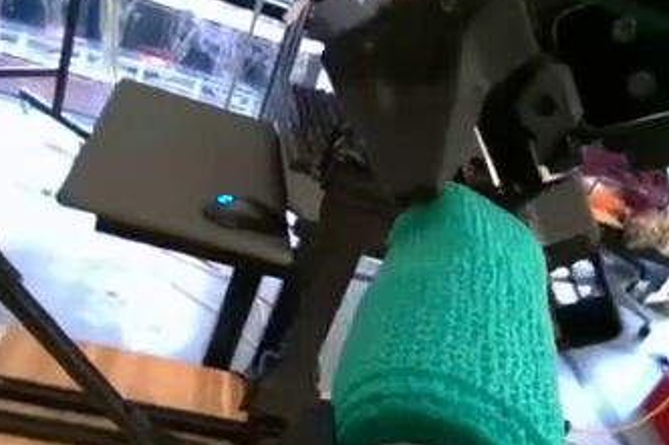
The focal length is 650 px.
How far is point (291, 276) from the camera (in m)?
0.720
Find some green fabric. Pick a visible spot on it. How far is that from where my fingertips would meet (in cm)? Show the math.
Where the fingertips would meet: pixel (356, 427), depth ≈ 10.9 cm
Green fabric: pixel (446, 385), depth ≈ 9.2 cm
Forward = object depth - fingertip depth = 9.2 - 10.9 = -1.7 cm
Right of the fingertips ≈ 1.1 cm
Down from the fingertips ≈ -0.9 cm
Total distance = √(forward² + right² + down²) = √((-1.7)² + 1.1² + (-0.9)²) = 2.2 cm
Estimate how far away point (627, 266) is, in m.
3.517
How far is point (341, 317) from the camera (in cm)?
67.8
